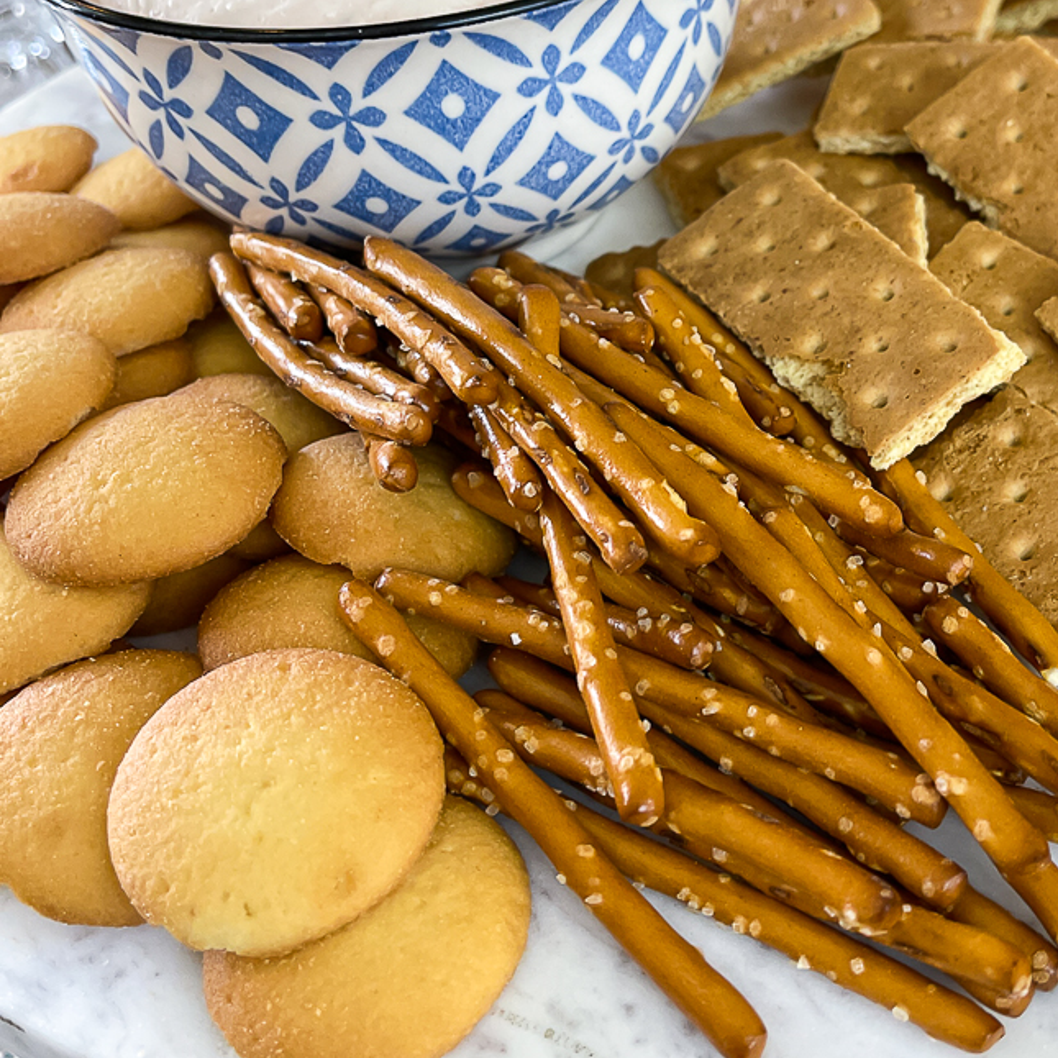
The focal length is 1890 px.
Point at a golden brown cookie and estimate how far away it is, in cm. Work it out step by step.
Pixel: (274, 802)
Edges: (125, 884), (427, 715)
Size in pixels = sqrt((427 - 125)**2 + (884 - 715)**2) = 346 px
Actual size ~ 4.0 cm
Distance from the camera = focal length * actual size / size in pixels = 1890 * 4.0 / 346 = 21.8 cm
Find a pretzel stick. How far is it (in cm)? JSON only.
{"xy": [929, 745], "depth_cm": 22.1}
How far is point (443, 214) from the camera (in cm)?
28.5
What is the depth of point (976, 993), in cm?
20.8
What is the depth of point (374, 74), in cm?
26.4
